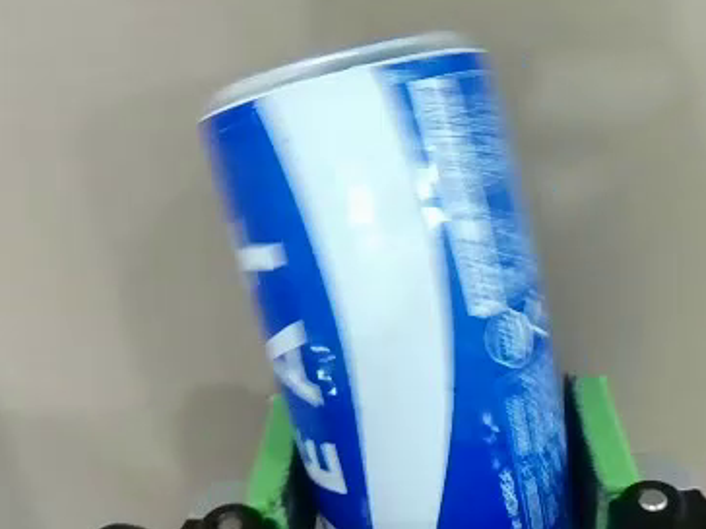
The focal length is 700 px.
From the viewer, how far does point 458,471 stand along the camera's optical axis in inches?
4.29

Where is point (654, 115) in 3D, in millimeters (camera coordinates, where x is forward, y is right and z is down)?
(141, 65, -32)

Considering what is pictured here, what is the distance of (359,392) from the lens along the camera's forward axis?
0.358 feet

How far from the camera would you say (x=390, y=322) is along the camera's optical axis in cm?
10.6

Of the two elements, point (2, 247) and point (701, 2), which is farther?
point (2, 247)

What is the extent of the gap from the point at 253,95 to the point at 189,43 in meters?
0.055

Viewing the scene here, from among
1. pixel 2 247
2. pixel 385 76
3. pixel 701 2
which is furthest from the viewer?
pixel 2 247

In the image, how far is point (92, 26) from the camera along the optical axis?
15.0 cm

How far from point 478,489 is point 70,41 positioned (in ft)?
0.431

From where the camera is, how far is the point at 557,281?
15.1cm

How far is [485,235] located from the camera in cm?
10.6

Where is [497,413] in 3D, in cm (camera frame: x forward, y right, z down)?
(10.9, 2.3, 2.4)

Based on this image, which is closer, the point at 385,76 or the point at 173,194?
the point at 385,76

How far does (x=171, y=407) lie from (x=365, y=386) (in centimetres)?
7.8

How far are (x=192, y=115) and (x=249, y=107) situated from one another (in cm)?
5.2

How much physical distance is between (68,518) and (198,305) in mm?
79

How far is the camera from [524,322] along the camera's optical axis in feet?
0.362

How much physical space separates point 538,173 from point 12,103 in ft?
0.413

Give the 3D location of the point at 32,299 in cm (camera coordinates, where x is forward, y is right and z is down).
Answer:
(16.7, -8.2, 0.9)

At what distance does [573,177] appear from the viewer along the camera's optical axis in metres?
0.146

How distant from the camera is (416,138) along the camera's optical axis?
101 mm

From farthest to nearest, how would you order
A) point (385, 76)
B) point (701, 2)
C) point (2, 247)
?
point (2, 247) → point (701, 2) → point (385, 76)
